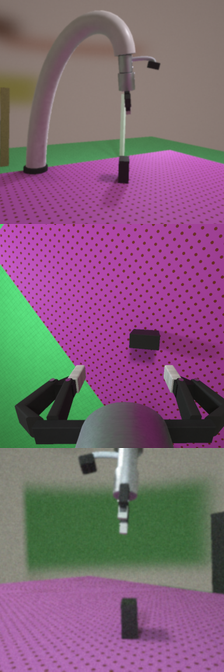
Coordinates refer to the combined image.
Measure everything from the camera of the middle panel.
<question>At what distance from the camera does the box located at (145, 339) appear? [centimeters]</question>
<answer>31.1 centimeters.</answer>
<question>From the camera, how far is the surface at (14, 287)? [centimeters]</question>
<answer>146.9 centimeters.</answer>
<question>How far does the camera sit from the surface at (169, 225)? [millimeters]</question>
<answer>305 millimeters.</answer>
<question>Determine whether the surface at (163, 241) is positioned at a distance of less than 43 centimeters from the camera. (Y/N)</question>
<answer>Y.</answer>
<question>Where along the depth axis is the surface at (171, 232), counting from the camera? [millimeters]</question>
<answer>306 millimeters.</answer>
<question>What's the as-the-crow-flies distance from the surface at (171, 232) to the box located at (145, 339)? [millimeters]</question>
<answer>281 millimeters.</answer>
